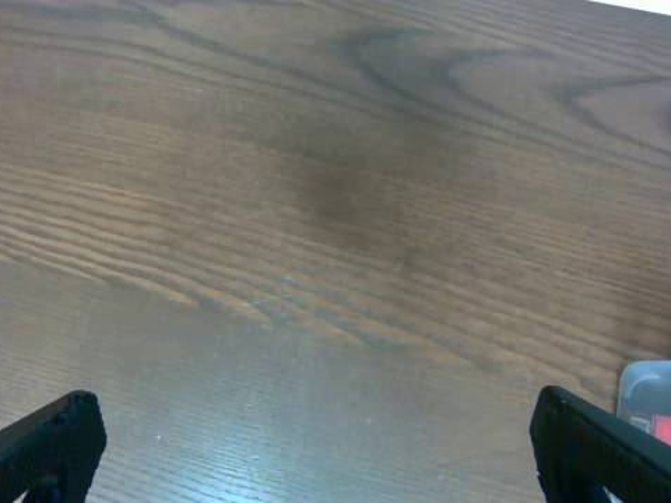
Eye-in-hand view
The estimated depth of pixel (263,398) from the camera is 341 mm.
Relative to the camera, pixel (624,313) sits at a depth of 371 mm.
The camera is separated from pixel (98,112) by 383 mm.
